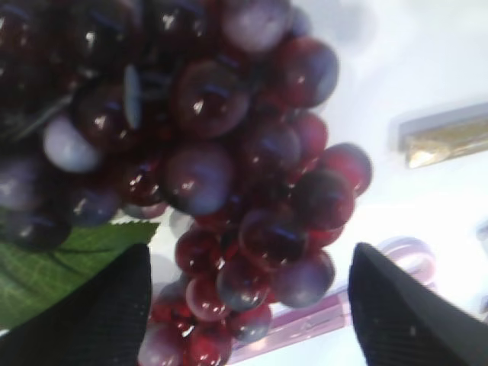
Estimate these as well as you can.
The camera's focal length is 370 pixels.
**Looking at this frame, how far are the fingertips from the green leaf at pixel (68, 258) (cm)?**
6.3 centimeters

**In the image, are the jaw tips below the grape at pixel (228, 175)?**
yes

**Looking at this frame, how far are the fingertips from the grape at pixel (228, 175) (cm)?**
4.5 centimeters

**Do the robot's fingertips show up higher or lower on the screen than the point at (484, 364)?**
higher

